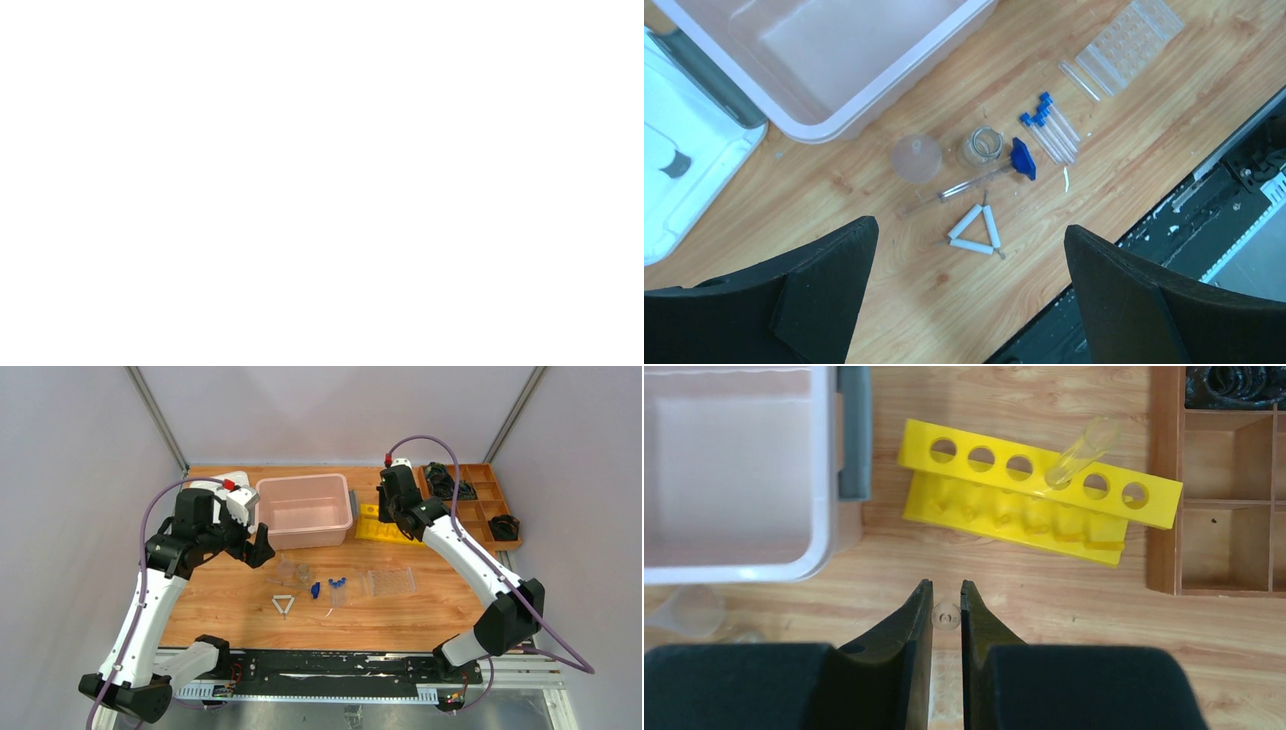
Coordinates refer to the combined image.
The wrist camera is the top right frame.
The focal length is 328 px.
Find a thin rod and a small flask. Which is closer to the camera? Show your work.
Thin rod: at (965, 187), depth: about 41.7 cm
Small flask: at (981, 146), depth: about 34.8 cm
Compare the depths: 34.8 < 41.7
Answer: small flask
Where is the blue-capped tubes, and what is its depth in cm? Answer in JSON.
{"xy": [1049, 129], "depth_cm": 43.9}
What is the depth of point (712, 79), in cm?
25.9
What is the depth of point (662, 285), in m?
0.360
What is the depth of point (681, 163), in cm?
36.6
